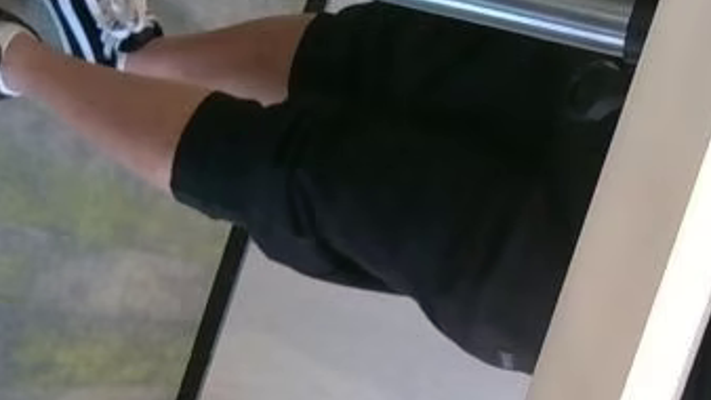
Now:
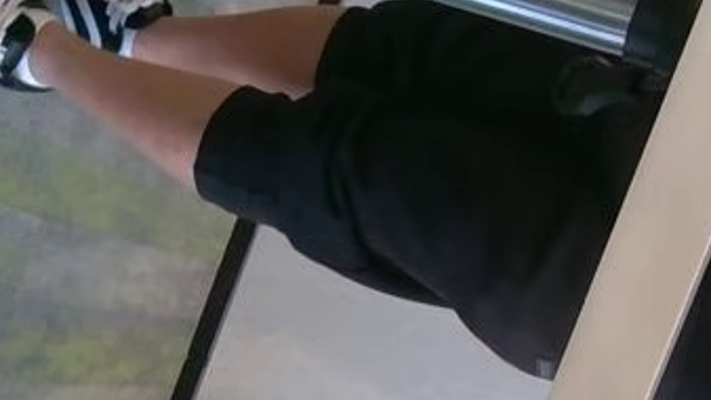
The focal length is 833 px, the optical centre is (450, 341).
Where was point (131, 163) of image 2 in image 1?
[130, 176]
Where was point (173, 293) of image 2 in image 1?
[175, 297]
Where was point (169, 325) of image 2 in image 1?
[172, 327]
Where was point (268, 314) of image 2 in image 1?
[266, 314]
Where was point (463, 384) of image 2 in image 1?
[453, 373]
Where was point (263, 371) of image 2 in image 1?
[264, 368]
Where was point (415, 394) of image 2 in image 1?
[408, 385]
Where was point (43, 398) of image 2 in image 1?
out of view
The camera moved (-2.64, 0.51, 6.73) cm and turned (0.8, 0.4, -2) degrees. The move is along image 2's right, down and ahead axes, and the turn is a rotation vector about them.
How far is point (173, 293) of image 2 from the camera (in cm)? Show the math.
Match in image 1: (175, 297)
Lens distortion: small
With the camera's turn undone = (175, 297) rotated by (-0.8, -0.4, 2) degrees = (170, 299)
Disparity in y = 299 - 293 = 6 px, too small to triangulate
Depth ≈ 133.0 cm
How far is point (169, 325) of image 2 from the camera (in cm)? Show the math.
Match in image 1: (172, 327)
Lens distortion: small
With the camera's turn undone = (172, 327) rotated by (-0.8, -0.4, 2) degrees = (166, 329)
Disparity in y = 329 - 325 = 4 px, too small to triangulate
Depth ≈ 135.5 cm
